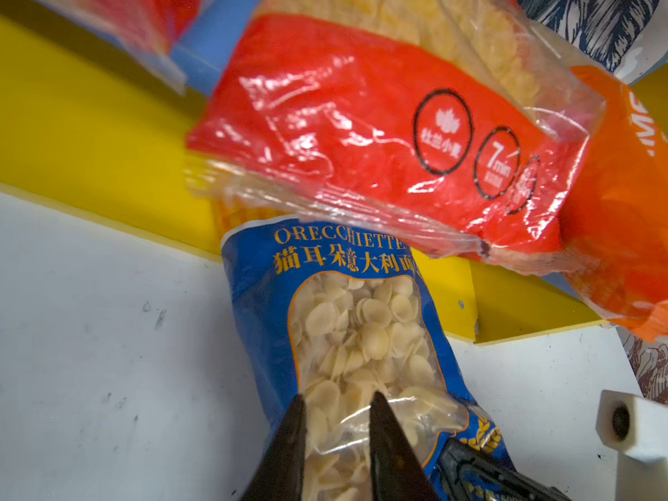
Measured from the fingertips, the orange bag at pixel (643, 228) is 14.6 cm away.
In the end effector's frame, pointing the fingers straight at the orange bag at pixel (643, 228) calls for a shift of 13.2 cm to the right and 3.9 cm up.
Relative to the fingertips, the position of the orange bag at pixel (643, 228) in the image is higher.
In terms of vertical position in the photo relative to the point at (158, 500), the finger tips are further up.
